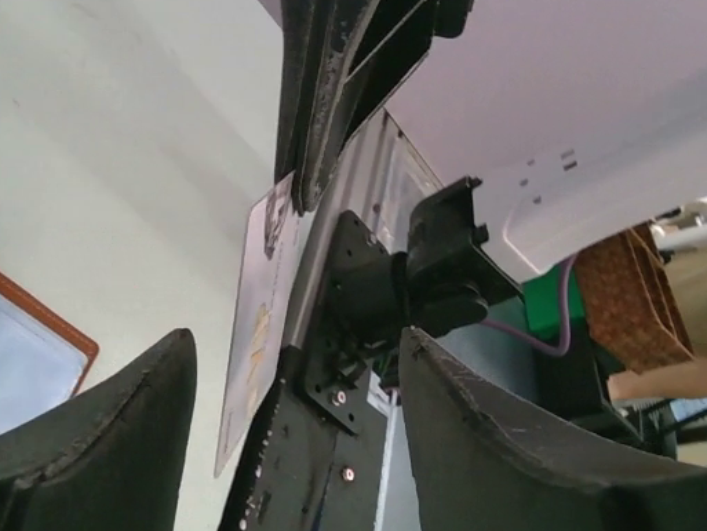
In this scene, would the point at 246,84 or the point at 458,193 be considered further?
the point at 246,84

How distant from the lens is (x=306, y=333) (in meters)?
0.443

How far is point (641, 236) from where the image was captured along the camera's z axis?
34.62 inches

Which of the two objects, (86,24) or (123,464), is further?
(86,24)

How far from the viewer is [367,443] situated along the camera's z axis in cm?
45.5

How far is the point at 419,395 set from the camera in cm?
12.3

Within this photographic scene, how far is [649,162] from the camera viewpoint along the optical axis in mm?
331

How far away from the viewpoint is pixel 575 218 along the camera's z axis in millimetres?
360

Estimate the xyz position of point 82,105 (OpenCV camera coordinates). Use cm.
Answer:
(-16.6, -9.8, 34.7)

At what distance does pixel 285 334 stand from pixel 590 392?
47.9 centimetres

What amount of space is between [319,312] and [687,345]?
60.0 centimetres

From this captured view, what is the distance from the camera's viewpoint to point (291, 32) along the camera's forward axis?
0.154 m

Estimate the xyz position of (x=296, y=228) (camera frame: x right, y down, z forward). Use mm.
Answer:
(-18, -11, 181)

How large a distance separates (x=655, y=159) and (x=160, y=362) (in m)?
0.303

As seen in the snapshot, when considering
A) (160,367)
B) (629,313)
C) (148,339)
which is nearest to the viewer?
(160,367)

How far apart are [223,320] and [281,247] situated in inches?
9.04

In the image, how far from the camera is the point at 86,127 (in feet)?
1.128

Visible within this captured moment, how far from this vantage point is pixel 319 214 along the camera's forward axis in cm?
51.9

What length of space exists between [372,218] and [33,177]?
0.346 metres

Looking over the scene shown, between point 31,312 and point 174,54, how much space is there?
0.245 metres

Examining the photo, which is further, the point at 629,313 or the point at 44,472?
the point at 629,313

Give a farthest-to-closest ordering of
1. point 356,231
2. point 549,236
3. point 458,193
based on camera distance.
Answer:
point 356,231 > point 458,193 > point 549,236

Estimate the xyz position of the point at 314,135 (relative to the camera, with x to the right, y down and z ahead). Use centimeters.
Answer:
(-1.1, -3.5, 16.0)
